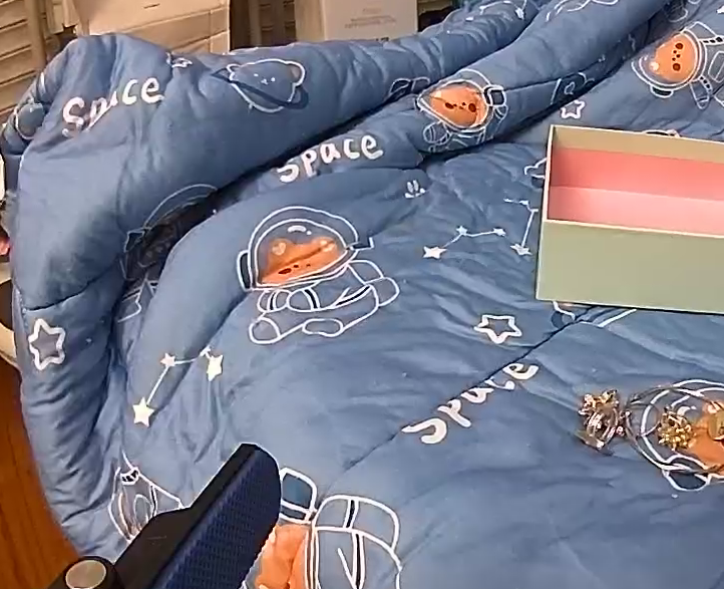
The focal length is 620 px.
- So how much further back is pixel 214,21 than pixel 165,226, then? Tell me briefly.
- Roughly 0.797 m farther from the camera.
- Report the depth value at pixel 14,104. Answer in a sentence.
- The camera is 1.181 m from pixel 14,104.
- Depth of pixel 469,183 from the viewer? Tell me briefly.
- 0.430 m or so.
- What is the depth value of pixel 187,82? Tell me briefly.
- Estimated at 0.360 m.
